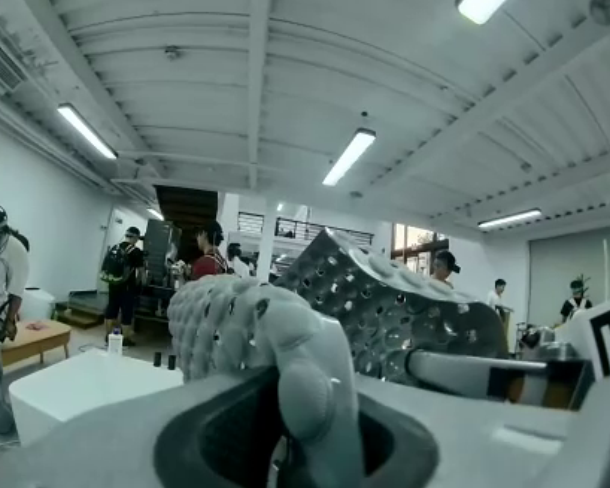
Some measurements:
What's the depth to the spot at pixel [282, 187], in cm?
Roughly 415.6 centimetres.
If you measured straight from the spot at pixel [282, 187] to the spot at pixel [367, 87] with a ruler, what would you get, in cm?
251.6 centimetres
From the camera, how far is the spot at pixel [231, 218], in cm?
Close to 436.8 centimetres.
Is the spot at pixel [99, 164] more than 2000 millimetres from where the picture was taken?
Yes
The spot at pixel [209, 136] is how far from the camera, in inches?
109.8 inches, roughly.
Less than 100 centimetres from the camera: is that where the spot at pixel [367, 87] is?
No
